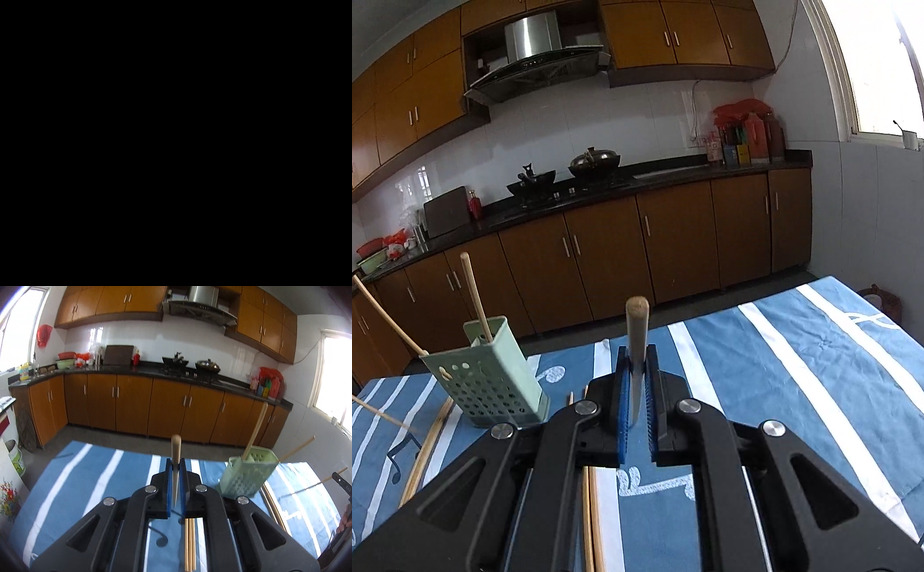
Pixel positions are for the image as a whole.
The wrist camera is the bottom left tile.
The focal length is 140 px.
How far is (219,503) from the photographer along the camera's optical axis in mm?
64

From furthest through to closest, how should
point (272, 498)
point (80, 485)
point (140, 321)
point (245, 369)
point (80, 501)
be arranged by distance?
point (245, 369) > point (140, 321) > point (272, 498) > point (80, 485) > point (80, 501)

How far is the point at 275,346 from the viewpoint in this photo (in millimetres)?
1195

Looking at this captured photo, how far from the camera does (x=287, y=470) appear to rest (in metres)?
0.449

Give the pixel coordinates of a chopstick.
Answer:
[176, 446]

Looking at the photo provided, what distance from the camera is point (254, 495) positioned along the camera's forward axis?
326mm

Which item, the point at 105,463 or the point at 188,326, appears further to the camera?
the point at 188,326

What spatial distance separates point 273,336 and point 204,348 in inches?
41.53

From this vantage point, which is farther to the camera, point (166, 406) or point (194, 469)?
point (166, 406)

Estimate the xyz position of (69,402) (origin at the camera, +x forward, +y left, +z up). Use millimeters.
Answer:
(1279, 1316, 342)

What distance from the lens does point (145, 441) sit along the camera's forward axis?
1.544m

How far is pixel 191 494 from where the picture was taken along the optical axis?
8.0 centimetres

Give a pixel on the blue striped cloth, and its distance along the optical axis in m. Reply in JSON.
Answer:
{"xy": [88, 484], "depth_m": 0.286}

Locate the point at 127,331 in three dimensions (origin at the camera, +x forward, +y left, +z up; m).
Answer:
(1.412, 0.671, 1.351)

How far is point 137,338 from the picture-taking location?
4.833 ft

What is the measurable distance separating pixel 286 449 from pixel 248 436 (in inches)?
27.02

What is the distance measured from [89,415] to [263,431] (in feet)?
7.416

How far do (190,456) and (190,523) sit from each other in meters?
1.216

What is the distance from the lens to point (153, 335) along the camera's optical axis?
147.4cm
